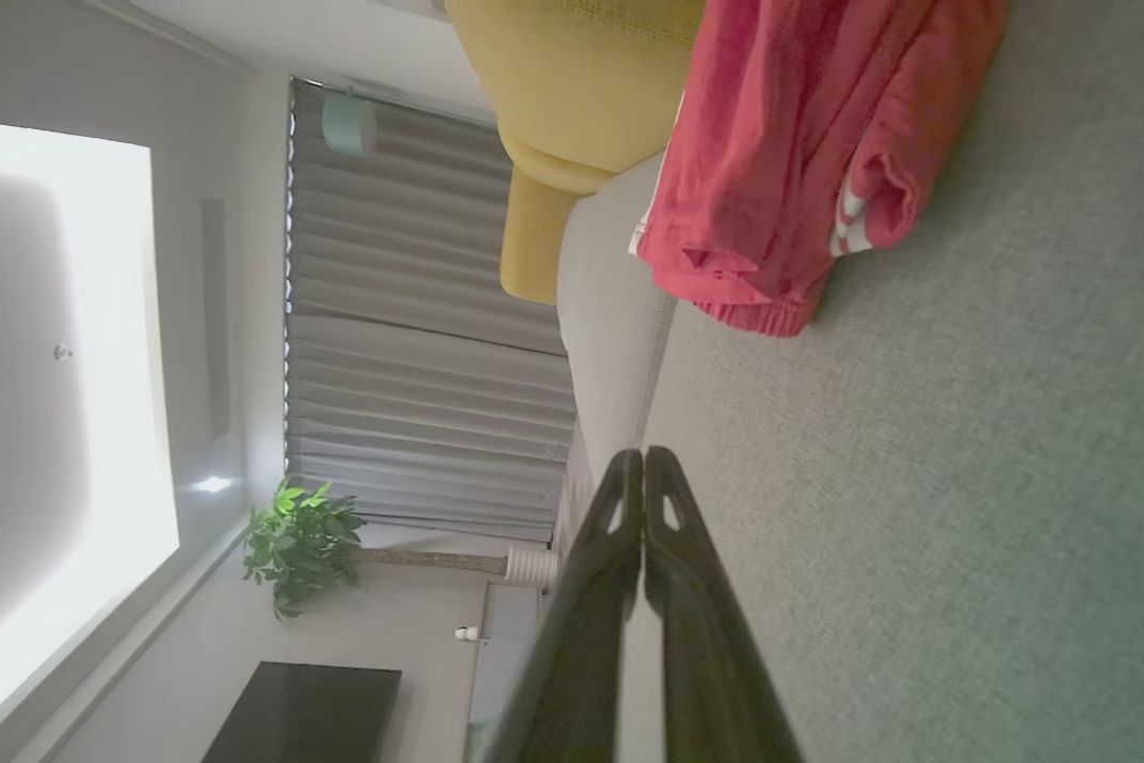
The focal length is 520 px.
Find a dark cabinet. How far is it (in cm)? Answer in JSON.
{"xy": [298, 709], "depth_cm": 255.3}
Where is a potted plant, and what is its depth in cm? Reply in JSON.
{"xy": [298, 540], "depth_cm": 329.6}
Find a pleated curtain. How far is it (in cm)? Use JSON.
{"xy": [425, 317], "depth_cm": 373.4}
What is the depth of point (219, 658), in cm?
276.2
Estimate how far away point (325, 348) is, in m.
3.66
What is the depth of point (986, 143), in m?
0.15
